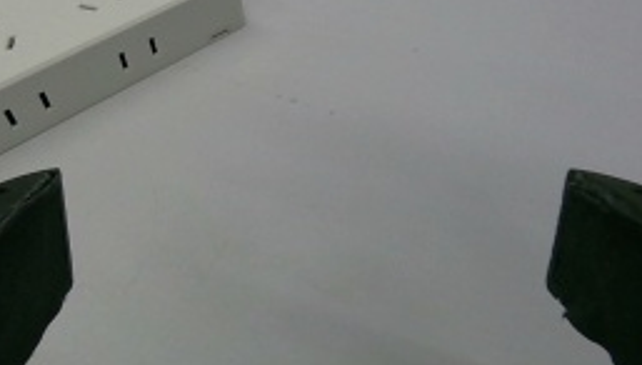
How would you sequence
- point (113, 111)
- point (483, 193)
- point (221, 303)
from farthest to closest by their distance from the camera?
1. point (113, 111)
2. point (483, 193)
3. point (221, 303)

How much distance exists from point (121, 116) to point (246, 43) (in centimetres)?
5.8

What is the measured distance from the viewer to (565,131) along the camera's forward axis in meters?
0.184

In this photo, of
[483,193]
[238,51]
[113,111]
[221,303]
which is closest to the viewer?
[221,303]

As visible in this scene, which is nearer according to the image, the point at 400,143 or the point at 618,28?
the point at 400,143

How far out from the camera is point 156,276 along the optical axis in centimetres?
15.0

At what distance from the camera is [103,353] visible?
0.446 ft

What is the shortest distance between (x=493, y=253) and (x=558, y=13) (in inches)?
4.68

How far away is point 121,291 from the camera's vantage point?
0.147 metres

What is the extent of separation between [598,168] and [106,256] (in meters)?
0.150

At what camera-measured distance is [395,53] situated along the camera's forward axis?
20.8cm

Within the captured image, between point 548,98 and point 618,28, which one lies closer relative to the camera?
point 548,98

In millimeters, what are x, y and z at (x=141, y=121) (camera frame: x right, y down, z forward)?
(-64, -22, 187)

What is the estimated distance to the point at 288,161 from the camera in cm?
17.5

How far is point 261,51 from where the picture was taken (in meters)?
0.210

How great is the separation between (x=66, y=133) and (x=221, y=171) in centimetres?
6.0

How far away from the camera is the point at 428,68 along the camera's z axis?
0.667ft

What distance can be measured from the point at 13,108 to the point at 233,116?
2.92 inches

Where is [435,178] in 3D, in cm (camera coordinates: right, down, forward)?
(3.5, -0.1, 17.2)

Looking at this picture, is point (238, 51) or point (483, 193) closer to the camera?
point (483, 193)

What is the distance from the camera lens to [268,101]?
0.632 feet

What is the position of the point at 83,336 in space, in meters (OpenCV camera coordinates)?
(-0.063, 0.041, 0.139)

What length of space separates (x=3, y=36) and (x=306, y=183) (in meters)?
0.119
